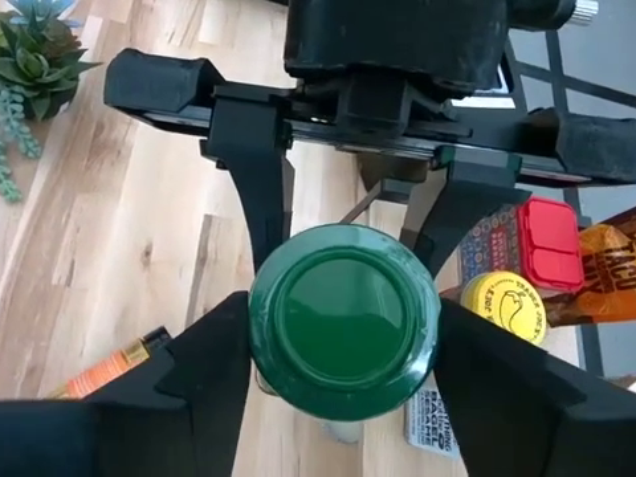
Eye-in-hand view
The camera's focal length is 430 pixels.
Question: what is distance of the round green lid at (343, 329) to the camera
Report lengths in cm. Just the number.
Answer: 9.1

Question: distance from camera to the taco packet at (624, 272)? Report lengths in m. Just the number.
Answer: 0.316

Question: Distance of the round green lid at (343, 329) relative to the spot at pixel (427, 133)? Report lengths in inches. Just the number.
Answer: 3.5

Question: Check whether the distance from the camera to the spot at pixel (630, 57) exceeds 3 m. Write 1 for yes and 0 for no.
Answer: 0

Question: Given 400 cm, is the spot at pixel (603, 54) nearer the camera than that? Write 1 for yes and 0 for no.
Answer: 1

